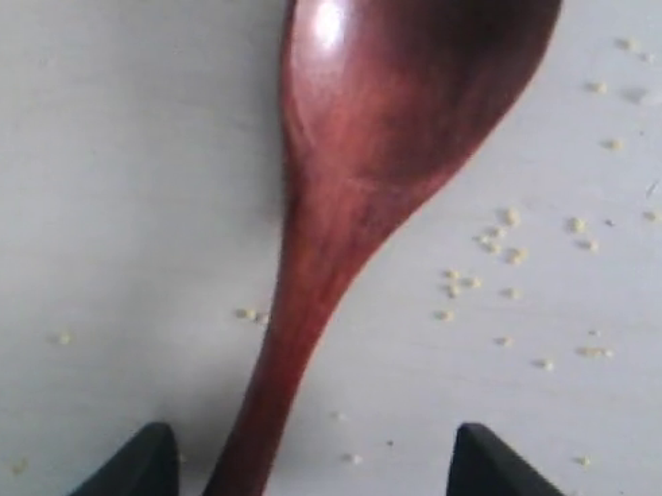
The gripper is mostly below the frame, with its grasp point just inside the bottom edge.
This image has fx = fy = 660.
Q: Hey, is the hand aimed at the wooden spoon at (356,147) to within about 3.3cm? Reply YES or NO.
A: NO
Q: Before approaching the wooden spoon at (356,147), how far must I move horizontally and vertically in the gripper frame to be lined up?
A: 7mm right, 57mm up
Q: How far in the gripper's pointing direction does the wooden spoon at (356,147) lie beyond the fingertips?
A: 5mm
